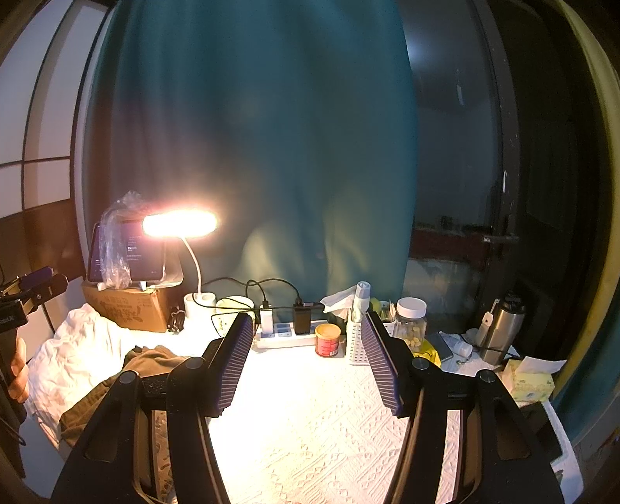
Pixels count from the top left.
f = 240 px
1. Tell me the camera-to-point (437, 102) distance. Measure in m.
~0.447 metres
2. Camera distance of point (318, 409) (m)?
~0.364 metres
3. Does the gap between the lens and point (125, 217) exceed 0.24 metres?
yes
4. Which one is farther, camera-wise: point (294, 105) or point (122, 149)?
point (122, 149)
